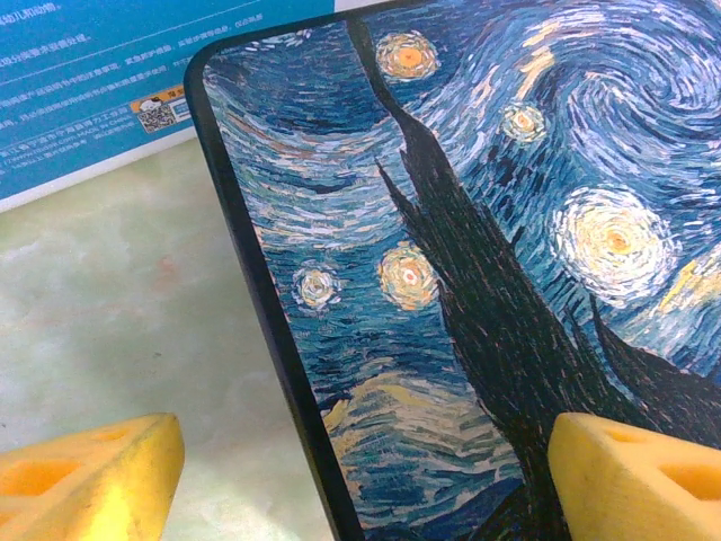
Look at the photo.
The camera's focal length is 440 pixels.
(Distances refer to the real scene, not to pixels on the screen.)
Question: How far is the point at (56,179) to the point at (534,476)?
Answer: 7.6 inches.

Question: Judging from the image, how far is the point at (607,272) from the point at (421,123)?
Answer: 2.3 inches.

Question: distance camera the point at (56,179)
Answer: 6.8 inches.

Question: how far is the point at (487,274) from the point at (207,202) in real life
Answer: 5.4 inches.

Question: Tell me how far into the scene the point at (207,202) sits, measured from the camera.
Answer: 7.6 inches.

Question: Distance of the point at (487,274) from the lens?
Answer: 4.0 inches.

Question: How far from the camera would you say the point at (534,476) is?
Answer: 3.5 inches.

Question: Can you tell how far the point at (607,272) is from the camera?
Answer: 4.1 inches.

